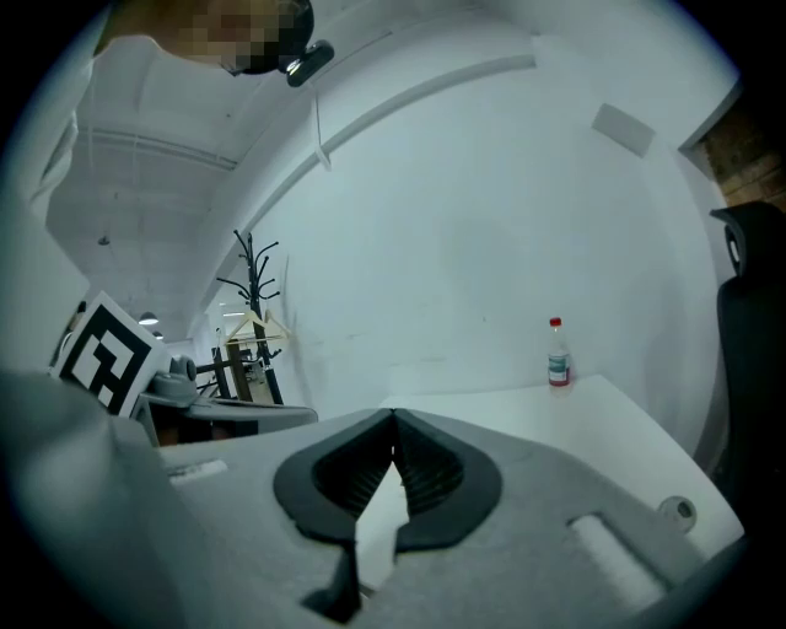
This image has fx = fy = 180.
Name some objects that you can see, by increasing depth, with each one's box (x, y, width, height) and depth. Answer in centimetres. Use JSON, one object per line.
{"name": "plastic bottle", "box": [548, 317, 23, 70], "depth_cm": 40.6}
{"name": "wooden clothes hanger", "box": [224, 310, 67, 35], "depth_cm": 84.2}
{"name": "black coat rack", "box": [217, 230, 67, 174], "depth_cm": 89.8}

